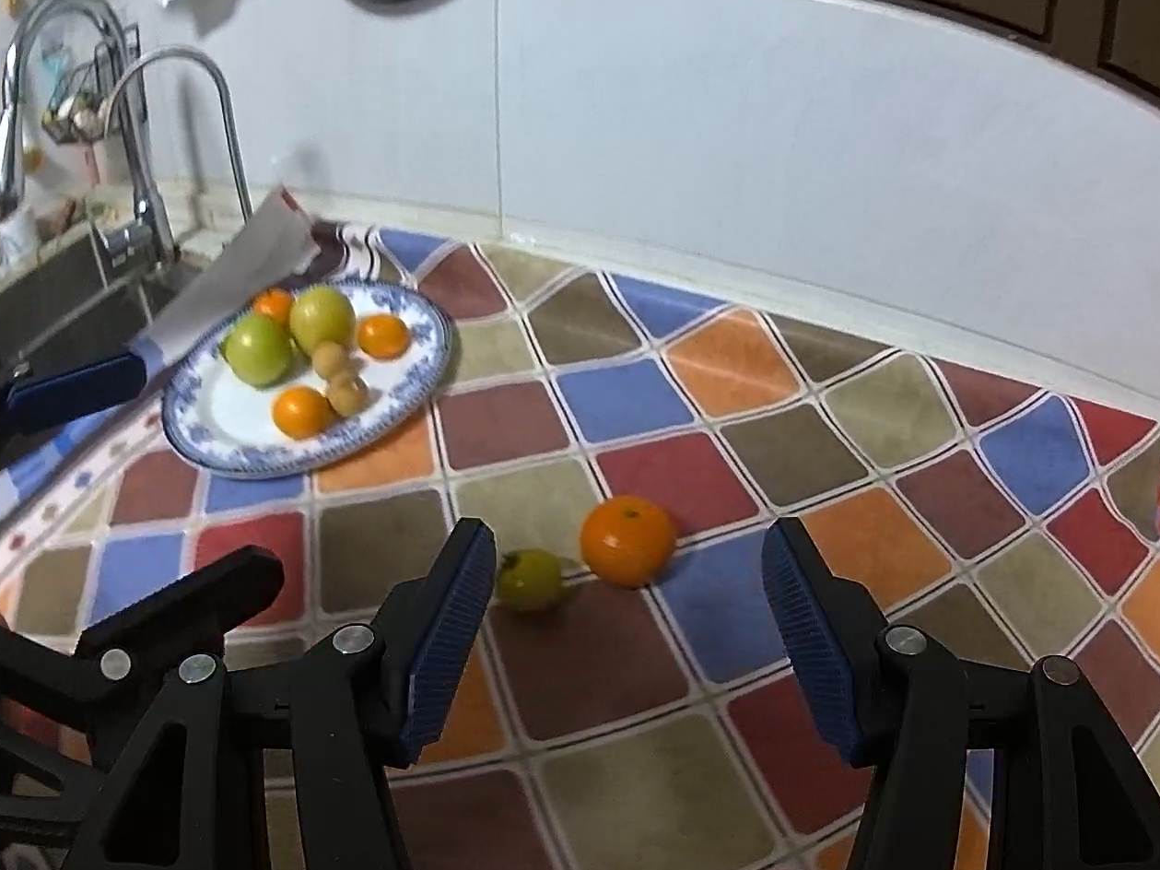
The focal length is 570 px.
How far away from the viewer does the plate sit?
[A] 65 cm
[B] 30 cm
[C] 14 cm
B
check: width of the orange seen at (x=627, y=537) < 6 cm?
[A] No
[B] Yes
B
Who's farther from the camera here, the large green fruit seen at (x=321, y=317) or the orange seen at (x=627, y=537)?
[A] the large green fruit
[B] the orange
A
